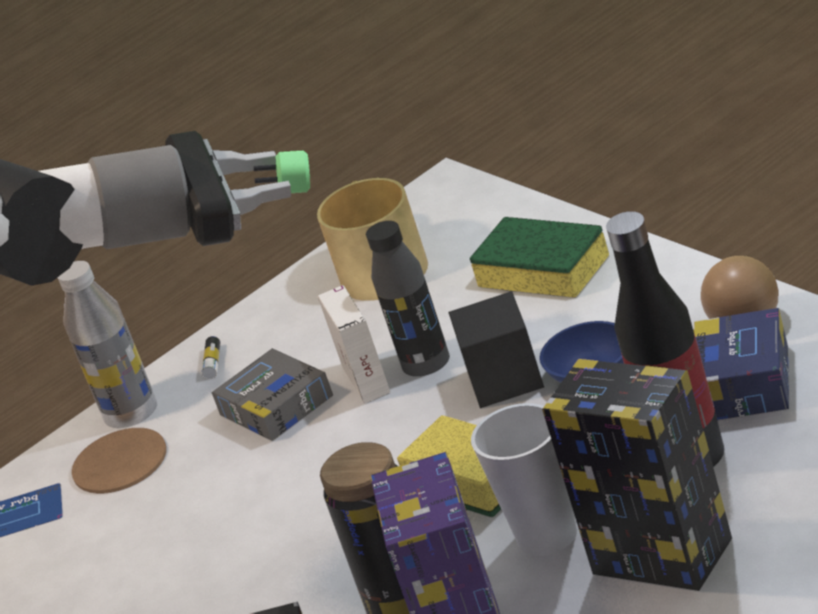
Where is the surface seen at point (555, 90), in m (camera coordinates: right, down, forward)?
(0.220, -0.323, 4.151)

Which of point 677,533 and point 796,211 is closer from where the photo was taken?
point 677,533

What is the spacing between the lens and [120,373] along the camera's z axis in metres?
2.496

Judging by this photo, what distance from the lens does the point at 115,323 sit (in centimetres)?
247.7

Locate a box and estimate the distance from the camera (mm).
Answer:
(638, 472), 2076 mm

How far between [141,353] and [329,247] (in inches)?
51.93

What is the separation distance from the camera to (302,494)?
236.8 cm

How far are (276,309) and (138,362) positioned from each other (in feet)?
0.553

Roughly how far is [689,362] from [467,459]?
0.693 ft

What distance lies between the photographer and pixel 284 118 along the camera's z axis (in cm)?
431.0

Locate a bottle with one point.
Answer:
(406, 302)

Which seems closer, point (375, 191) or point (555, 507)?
point (555, 507)

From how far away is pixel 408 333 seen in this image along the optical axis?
2.439 meters

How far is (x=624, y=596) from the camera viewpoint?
2143 mm

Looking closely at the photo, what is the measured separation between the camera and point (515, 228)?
8.398 feet

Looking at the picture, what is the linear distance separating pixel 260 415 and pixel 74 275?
8.15 inches

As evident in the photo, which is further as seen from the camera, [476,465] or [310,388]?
[310,388]

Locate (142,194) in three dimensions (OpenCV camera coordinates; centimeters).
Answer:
(-20.6, -8.6, 214.3)

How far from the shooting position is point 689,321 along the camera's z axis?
218.7 centimetres
